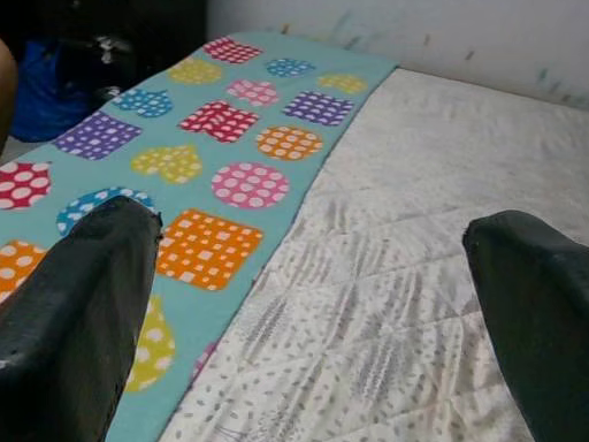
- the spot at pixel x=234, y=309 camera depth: 569 millimetres
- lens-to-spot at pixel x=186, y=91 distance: 1010 millimetres
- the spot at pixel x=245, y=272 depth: 621 millimetres
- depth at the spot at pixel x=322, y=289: 613 millimetres
